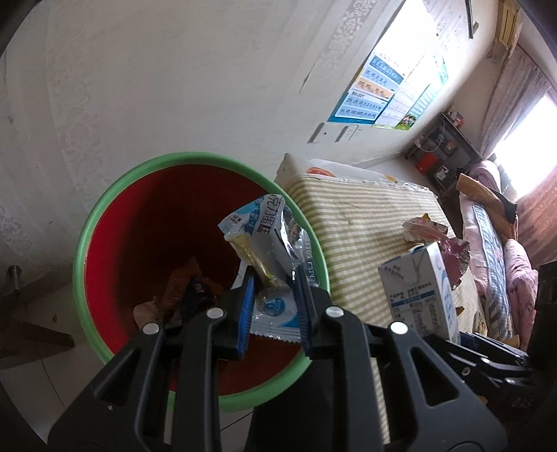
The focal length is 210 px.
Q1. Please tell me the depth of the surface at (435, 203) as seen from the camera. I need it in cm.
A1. 53.3 cm

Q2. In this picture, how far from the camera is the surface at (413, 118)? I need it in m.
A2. 1.187 m

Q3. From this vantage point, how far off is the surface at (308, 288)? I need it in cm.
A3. 9.7 cm

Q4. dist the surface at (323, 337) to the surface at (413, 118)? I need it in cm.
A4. 165.8 cm

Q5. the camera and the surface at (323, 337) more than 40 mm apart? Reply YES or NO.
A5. YES

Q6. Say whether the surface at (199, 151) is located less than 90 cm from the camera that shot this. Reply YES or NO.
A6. YES

